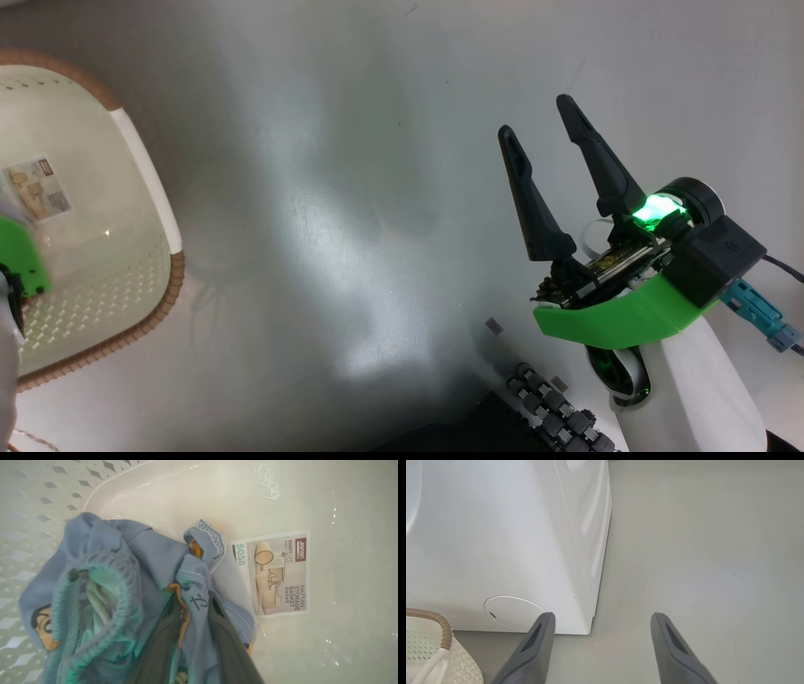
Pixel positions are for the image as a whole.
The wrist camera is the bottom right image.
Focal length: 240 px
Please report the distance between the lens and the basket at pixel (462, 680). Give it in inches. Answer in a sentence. The basket at pixel (462, 680) has a depth from the camera of 12.0 in.
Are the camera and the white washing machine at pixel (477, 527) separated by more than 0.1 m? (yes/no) Yes
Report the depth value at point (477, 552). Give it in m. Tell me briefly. Along the camera's viewing axis, point (477, 552) is 0.266 m out.
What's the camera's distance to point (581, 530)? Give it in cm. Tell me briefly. Looking through the camera, point (581, 530) is about 32.4 cm away.
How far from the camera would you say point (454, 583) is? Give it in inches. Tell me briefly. The depth of point (454, 583) is 12.6 in.
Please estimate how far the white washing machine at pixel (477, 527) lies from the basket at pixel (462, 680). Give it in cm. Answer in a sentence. The real-world distance between the white washing machine at pixel (477, 527) and the basket at pixel (462, 680) is approximately 20.5 cm.
